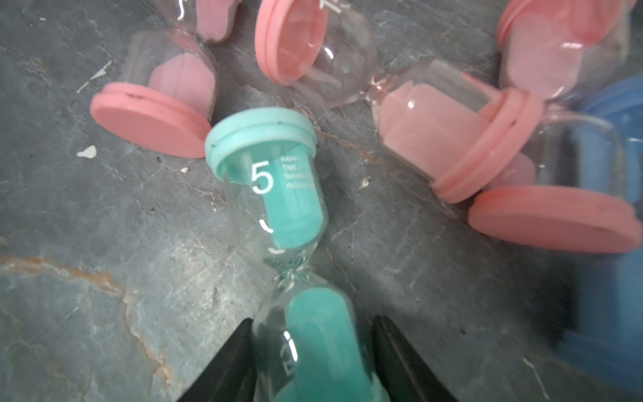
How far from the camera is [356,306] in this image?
10.0 centimetres

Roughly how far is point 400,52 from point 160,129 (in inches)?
4.90

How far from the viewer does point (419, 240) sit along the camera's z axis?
10.4 cm

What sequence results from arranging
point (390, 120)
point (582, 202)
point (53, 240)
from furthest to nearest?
point (53, 240)
point (390, 120)
point (582, 202)

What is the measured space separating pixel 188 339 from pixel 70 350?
0.182 ft

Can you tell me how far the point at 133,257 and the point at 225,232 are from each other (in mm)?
46

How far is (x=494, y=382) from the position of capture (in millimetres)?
91

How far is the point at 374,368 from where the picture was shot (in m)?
0.093

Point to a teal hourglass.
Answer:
[274, 181]

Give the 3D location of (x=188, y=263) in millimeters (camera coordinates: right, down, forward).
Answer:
(-61, 28, 108)

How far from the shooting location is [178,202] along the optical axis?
11.4 cm

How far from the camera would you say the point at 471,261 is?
0.101 metres

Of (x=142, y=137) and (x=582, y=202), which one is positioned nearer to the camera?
(x=582, y=202)

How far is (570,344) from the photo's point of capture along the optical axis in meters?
0.079

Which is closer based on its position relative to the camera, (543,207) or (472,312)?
(543,207)

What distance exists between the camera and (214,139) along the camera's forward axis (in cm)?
7.9

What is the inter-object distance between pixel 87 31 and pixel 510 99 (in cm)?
22.4

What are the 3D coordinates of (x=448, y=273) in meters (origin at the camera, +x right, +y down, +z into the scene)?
(0.059, 0.031, 0.100)
